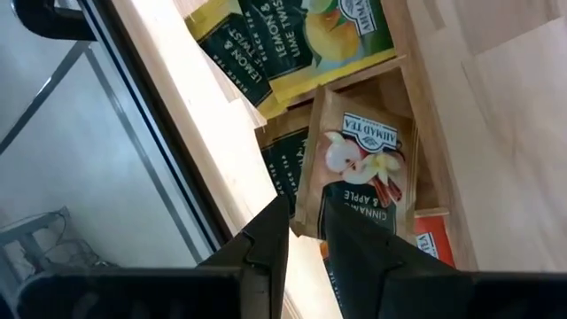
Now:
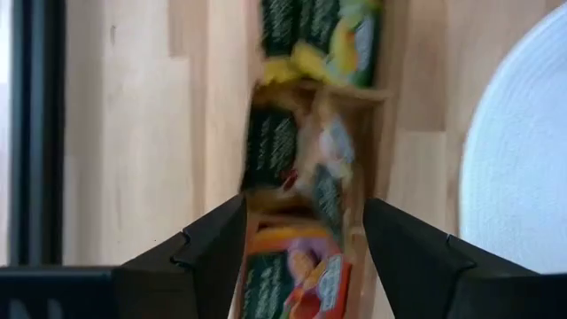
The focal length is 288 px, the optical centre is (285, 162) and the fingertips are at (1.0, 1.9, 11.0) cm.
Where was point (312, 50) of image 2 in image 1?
[292, 74]
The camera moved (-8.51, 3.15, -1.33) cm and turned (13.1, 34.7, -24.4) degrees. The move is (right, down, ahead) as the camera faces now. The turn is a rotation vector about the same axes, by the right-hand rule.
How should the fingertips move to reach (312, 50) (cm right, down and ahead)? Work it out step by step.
In image 1: (292, 74)
Lens distortion: small
Corrected for the turn = (292, 74) rotated by (-13.1, -34.7, 24.4) degrees = (134, 106)
Shift in x = 134 − 312 = -178 px
Pixels from centre = 134 − 285 = -151 px
Depth = (focal length × move right − pixels from centre × move ahead) / shift = (288 × (-8.51) − (-151) × (-1.33)) / (-178) = (-2450.88 − 200.83) / (-178) = -2651.71 / (-178) = 14.9 cm
Right of the camera = (x − centre x) × depth / focal length = (312 − 285) × 14.9 / 288 = 1.4 cm
Down from the camera = (y − centre y) × depth / focal length = (50 − 162) × 14.9 / 288 = -5.8 cm
From the fingertips = (right, down, depth) − fingertips = (1.4, -5.8, 14.9) − (1.0, 1.9, 11.0) = (0.4, -7.7, 3.9) cm
Would the fingertips close on that exact spot? no
